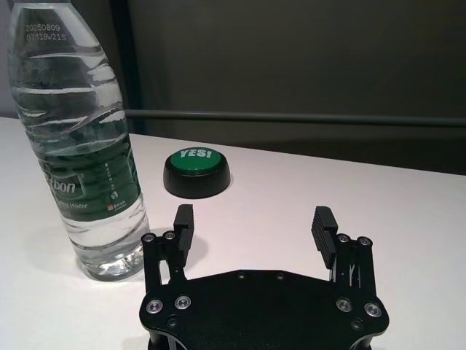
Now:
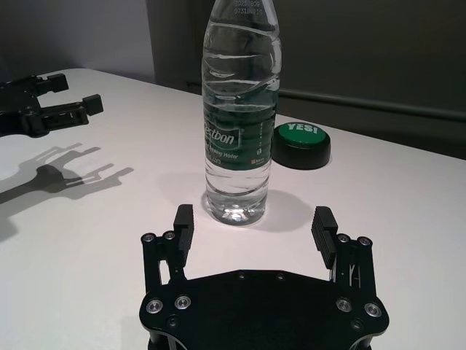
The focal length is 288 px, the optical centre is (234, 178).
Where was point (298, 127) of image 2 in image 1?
[190, 154]
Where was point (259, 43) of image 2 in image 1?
[68, 72]
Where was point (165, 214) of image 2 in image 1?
[29, 283]
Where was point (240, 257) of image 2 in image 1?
[115, 323]
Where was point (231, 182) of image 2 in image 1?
[93, 235]
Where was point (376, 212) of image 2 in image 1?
[276, 233]
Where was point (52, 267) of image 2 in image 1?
out of view
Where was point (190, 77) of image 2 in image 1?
hidden
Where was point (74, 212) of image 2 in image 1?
out of view
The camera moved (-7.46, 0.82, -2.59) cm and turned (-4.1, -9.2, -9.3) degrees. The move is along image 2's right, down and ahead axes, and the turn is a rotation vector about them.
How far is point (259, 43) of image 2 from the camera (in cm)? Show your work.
Match in image 1: (68, 72)
Lens distortion: small
Corrected for the turn = (68, 72) rotated by (4.1, 9.2, 9.3) degrees = (140, 35)
Disparity in x = 140 − 259 = -119 px
Pixels from centre = 140 − 234 = -94 px
Depth = (focal length × move right − pixels from centre × move ahead) ÷ disparity = (288 × (-7.46) − (-94) × (-2.59)) ÷ (-119) = (-2148.48 − 243.46) ÷ (-119) = -2391.94 ÷ (-119) = 20.1 cm
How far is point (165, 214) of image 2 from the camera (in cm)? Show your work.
Match in image 1: (29, 283)
Lens distortion: small
Corrected for the turn = (29, 283) rotated by (4.1, 9.2, 9.3) degrees = (84, 225)
Disparity in x = 84 − 165 = -81 px
Pixels from centre = 84 − 234 = -150 px
Depth = (focal length × move right − pixels from centre × move ahead) ÷ disparity = (288 × (-7.46) − (-150) × (-2.59)) ÷ (-81) = (-2148.48 − 388.5) ÷ (-81) = -2536.98 ÷ (-81) = 31.3 cm
